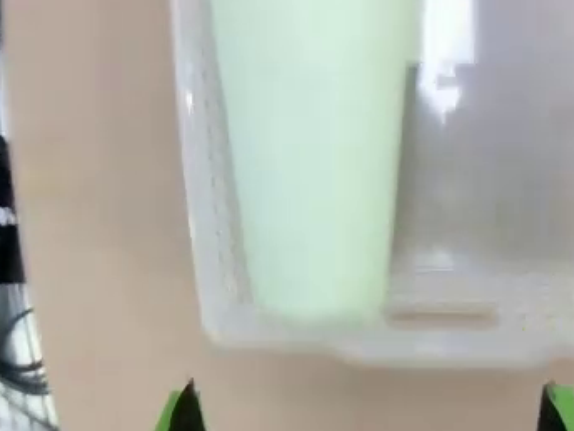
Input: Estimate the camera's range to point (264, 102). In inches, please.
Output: 8.7 in
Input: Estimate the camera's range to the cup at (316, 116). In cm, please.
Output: 21.8 cm
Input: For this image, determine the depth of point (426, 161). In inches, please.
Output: 12.1 in
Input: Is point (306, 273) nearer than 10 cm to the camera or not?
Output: no
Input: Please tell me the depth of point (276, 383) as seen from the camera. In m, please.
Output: 0.353 m
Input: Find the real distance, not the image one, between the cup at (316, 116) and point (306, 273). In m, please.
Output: 0.066 m
